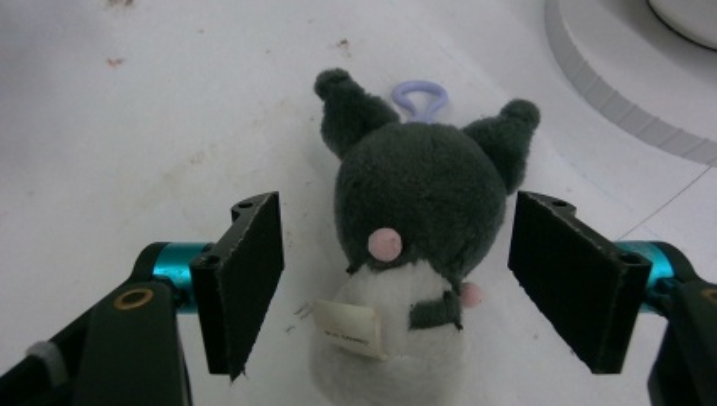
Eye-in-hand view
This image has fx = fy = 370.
Measured across, the small white tag @ 347,323 comes to 1.5 centimetres.
